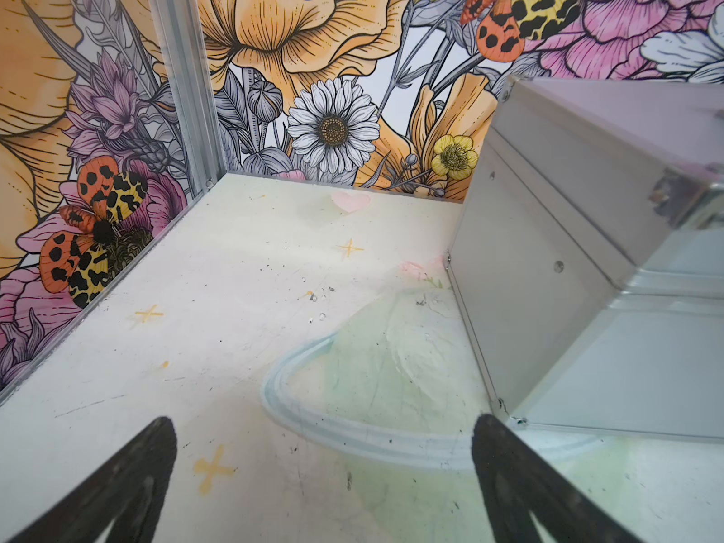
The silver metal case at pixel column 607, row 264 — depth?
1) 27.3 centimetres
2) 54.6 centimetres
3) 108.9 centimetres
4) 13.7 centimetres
4
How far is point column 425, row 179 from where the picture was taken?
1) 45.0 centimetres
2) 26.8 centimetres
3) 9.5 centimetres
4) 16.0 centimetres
1
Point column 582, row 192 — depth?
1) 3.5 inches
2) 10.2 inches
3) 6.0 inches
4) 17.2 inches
3
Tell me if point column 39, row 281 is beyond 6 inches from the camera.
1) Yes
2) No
1
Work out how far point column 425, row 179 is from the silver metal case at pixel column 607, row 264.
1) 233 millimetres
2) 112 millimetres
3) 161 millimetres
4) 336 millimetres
4
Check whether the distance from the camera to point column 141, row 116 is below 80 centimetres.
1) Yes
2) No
1
